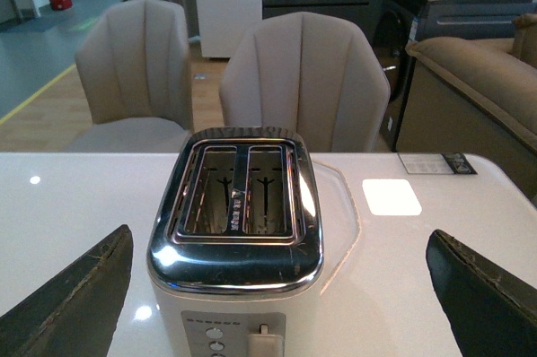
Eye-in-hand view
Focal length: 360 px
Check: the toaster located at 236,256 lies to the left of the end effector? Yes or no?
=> yes
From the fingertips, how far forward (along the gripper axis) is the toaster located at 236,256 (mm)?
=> 133 millimeters
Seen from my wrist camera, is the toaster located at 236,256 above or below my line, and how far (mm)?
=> down by 140 millimeters
